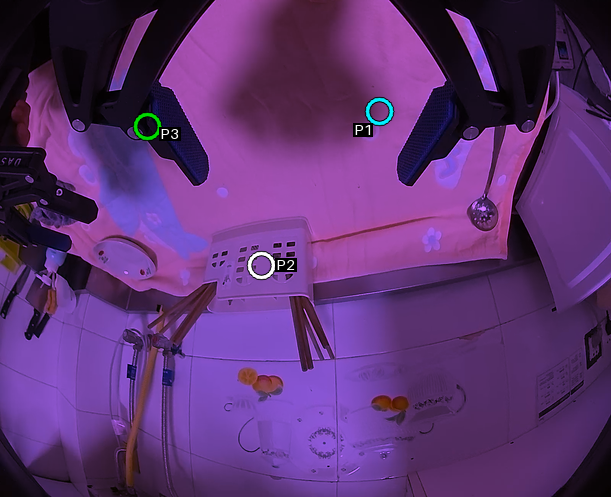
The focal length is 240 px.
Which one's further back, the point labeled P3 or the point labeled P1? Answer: point labeled P1
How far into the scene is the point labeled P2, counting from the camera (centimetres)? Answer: 36.5
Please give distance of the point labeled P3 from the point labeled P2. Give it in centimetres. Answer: 31.1
